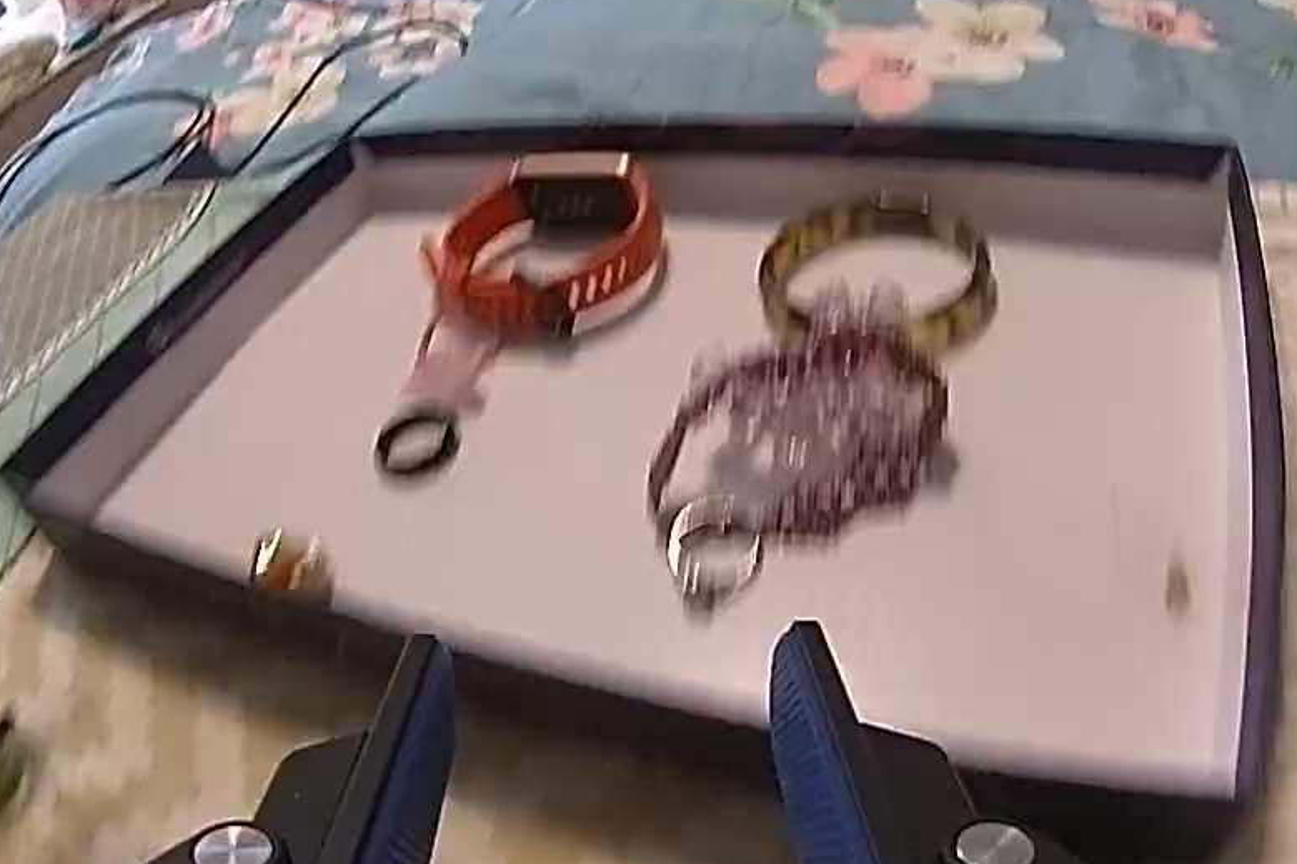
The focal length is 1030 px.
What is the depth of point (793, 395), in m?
0.216
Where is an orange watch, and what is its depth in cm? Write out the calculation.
Location: (560, 192)
Edges: (453, 310), (646, 177)
Apparent size = √((646 - 453)² + (310 - 177)²) = 234 px
True size ≈ 6.7 cm
Distance = focal length · true size / apparent size = 1030 · 6.7 / 234 = 29.5 cm
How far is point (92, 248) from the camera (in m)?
0.433
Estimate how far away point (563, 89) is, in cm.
55.0
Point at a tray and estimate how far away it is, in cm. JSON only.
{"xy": [1068, 613], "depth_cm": 17.7}
